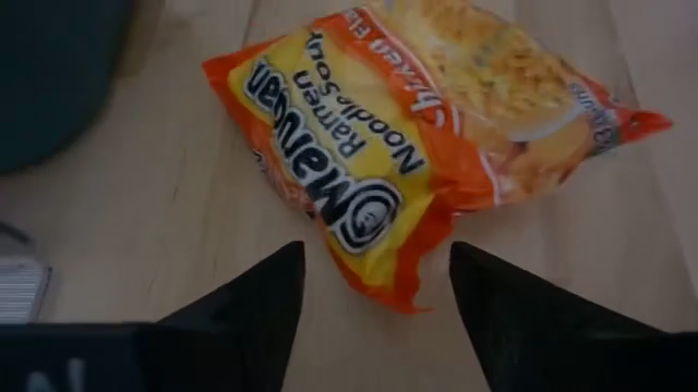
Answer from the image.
Operator: What's the extra depth of pixel [334, 119] beyond pixel [53, 335]?
(a) 381 millimetres (b) 173 millimetres (c) 79 millimetres
Robot: c
Operator: What's the distance from my viewpoint to pixel [113, 309]?
(a) 248 millimetres (b) 125 millimetres (c) 63 millimetres (d) 32 millimetres
Robot: b
Operator: What's nearer the camera in this picture, pixel [438, 195] or pixel [179, 66]?
(a) pixel [438, 195] (b) pixel [179, 66]
Robot: a
Operator: Checking: how far is pixel [565, 243] from my camera right now?
(a) 135 millimetres (b) 89 millimetres (c) 310 millimetres (d) 205 millimetres
Robot: a
Operator: I'd like the distance from the camera to pixel [125, 357].
(a) 34 millimetres (b) 23 millimetres (c) 16 millimetres
Robot: a
